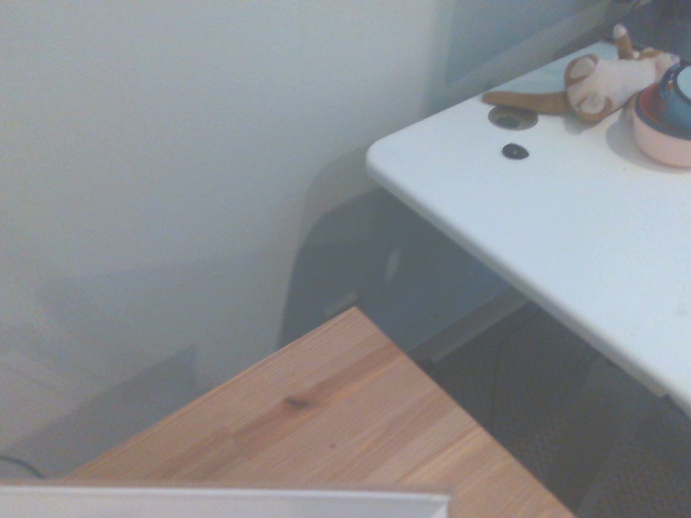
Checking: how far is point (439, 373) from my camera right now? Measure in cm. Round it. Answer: 152
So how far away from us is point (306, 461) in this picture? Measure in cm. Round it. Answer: 56
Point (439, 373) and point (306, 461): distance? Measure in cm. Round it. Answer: 100
